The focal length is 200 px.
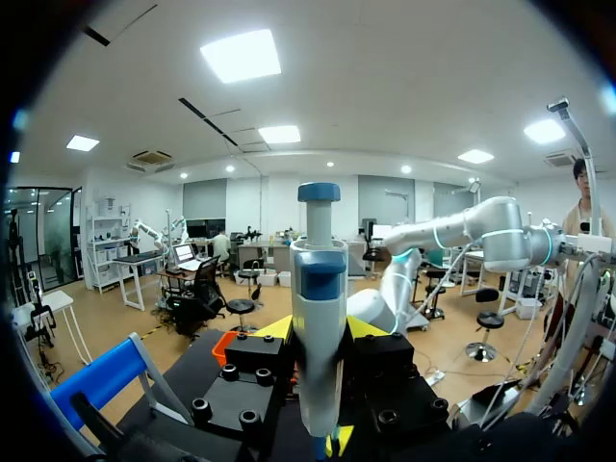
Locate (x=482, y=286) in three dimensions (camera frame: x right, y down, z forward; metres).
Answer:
(3.223, 0.884, 2.977)

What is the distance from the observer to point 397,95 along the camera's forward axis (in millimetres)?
1691

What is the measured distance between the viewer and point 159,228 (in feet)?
14.43

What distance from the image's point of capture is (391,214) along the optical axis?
17.602ft

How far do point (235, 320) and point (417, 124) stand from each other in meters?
3.62

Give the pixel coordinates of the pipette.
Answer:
(318,307)

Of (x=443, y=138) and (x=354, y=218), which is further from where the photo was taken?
(x=354, y=218)

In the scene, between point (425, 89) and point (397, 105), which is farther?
point (397, 105)

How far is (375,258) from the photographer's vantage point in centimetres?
437.3

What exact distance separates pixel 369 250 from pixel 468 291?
97.17 inches

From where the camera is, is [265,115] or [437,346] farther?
[265,115]

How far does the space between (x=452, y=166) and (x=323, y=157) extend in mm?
2942

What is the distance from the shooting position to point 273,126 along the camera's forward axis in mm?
2598

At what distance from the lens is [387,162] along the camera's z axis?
398.0 cm

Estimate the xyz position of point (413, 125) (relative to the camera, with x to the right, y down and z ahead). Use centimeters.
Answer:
(135.3, -164.6, 233.9)

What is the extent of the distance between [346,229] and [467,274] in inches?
128.38

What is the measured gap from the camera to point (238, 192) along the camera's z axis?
5.29 metres

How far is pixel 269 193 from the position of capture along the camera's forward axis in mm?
5193
